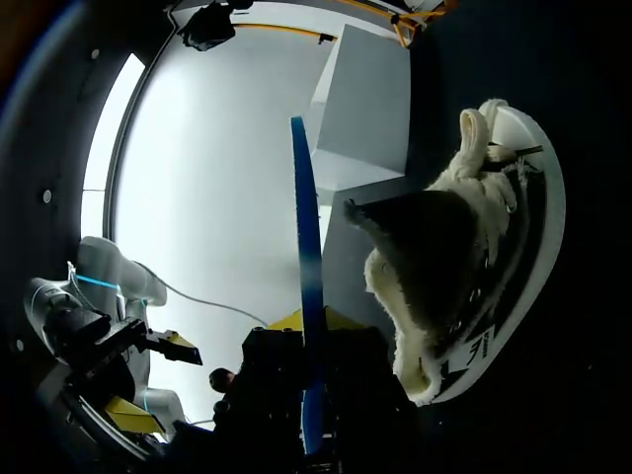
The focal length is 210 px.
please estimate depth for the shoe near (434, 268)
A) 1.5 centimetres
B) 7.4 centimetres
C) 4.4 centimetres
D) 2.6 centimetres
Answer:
B
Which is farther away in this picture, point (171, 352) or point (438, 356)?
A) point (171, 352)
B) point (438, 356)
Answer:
A
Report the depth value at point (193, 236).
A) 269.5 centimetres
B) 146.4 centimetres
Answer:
B
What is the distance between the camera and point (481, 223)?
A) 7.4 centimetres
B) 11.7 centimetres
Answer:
A
